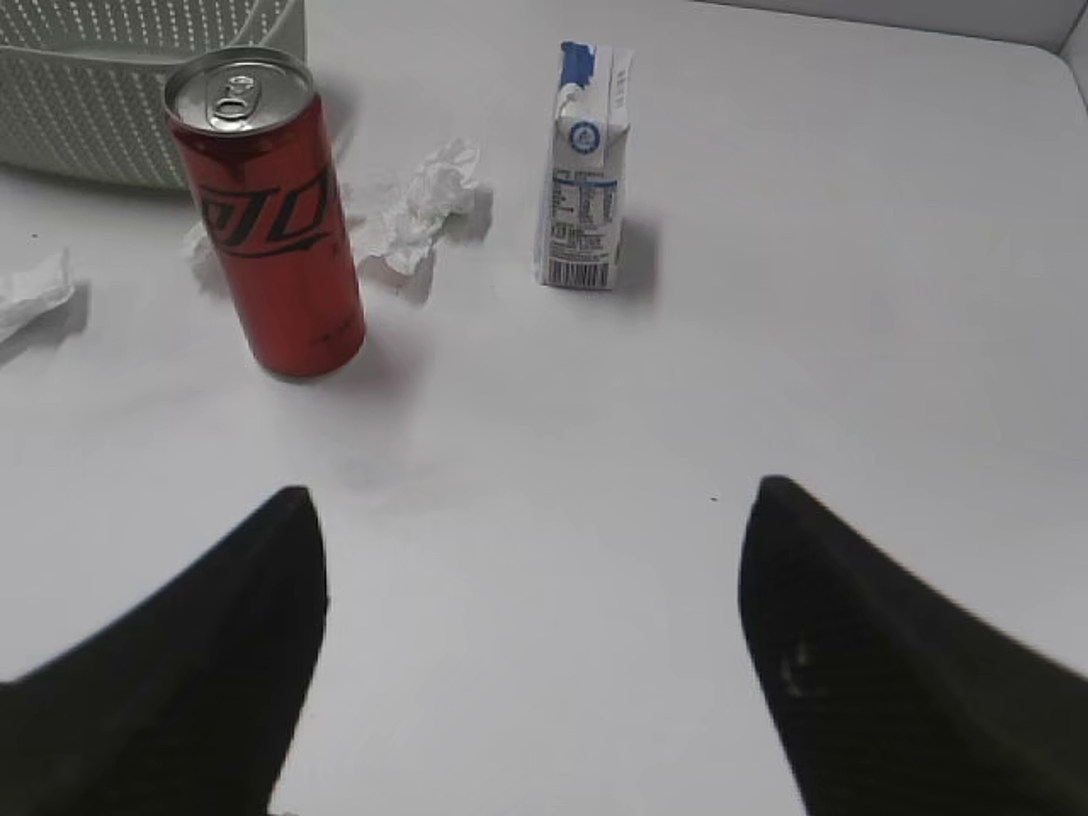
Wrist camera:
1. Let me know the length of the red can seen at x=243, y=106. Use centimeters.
approx. 14.3 centimeters
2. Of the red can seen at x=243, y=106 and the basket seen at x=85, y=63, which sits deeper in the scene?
the basket
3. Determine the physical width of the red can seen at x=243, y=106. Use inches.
approx. 2.1 inches
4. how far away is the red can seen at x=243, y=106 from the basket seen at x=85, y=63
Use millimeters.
approx. 154 millimeters
